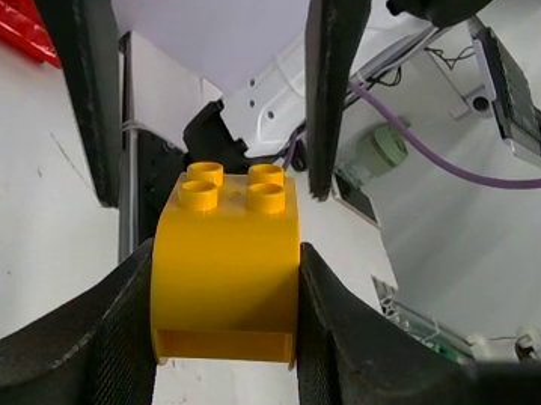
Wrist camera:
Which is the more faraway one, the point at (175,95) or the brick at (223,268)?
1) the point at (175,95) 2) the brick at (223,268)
1)
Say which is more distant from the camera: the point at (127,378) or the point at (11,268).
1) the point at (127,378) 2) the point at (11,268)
2)
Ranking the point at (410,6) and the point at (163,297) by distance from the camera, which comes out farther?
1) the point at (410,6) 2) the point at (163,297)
1)
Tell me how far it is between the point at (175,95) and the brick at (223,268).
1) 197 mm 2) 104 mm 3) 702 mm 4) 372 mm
3)
